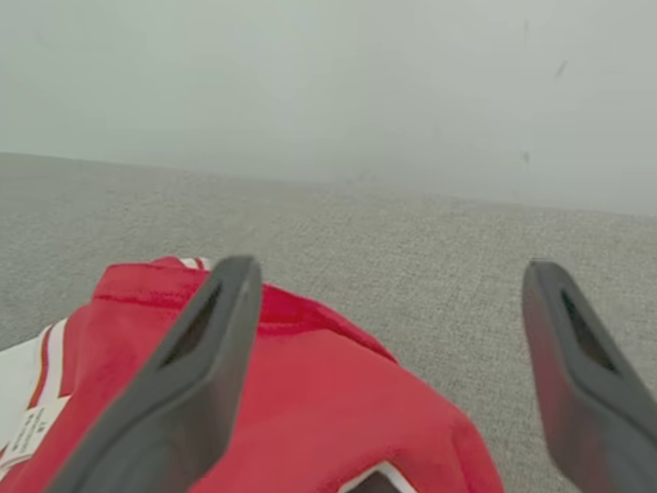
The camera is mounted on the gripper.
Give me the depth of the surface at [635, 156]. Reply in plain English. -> 0.60 meters or so.
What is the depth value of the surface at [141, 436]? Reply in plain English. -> Roughly 0.08 meters.
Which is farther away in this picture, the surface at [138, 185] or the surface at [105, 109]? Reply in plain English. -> That's the surface at [105, 109].
